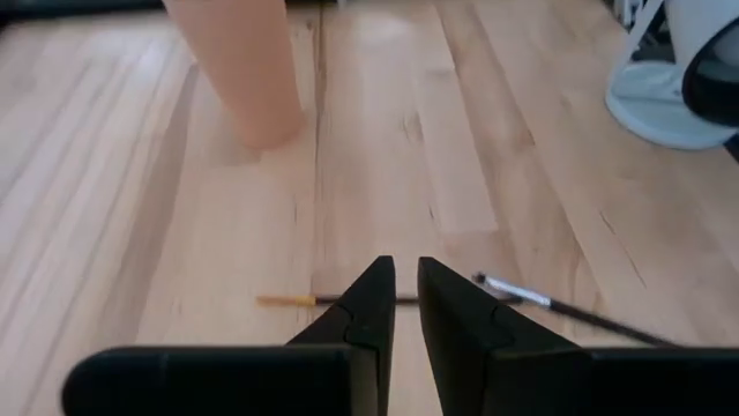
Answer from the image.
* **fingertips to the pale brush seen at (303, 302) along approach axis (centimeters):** 11.1
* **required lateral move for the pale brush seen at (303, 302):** left
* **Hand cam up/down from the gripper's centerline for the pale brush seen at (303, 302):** down
